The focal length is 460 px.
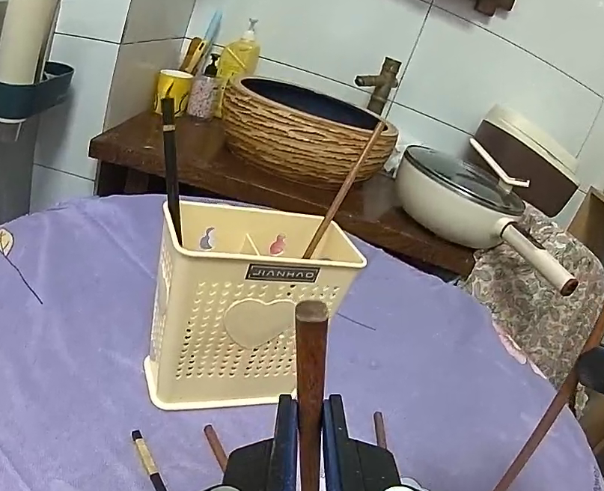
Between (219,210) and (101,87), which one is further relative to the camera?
(101,87)

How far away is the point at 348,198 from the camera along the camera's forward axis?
0.921 metres

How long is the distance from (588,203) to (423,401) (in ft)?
3.825

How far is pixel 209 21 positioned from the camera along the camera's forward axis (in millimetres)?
1124

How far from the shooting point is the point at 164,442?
1.040 ft

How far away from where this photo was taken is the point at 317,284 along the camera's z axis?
1.077 ft

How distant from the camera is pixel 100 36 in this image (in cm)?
77.8

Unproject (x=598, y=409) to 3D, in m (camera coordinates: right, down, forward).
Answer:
(0.852, 0.450, 1.056)

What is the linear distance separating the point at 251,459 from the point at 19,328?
363 millimetres

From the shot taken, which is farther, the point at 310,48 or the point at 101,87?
the point at 310,48

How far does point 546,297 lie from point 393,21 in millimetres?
789

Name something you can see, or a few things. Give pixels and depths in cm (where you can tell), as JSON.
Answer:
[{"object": "dark chopstick", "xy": [171, 159]}, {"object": "brown chopstick", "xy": [309, 376]}, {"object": "desk", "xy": [8, 406], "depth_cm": 28.6}, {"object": "cream utensil holder", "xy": [248, 301], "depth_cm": 31.3}]

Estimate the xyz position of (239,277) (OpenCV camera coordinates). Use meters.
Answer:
(-0.041, 0.020, 0.298)

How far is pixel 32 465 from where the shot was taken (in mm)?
255

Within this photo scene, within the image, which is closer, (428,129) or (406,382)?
(406,382)

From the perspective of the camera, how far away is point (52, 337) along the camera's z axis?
36.1 centimetres

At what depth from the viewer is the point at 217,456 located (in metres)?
0.320

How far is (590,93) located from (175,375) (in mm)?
1367
